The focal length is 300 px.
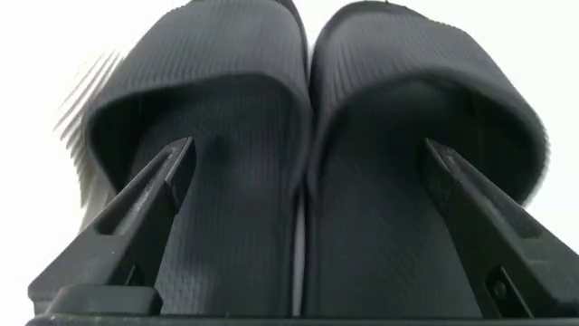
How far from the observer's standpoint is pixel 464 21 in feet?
0.478

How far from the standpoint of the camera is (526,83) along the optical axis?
185mm

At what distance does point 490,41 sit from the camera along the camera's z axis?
0.155 m

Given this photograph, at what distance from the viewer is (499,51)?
162 mm

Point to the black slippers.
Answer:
[226, 81]
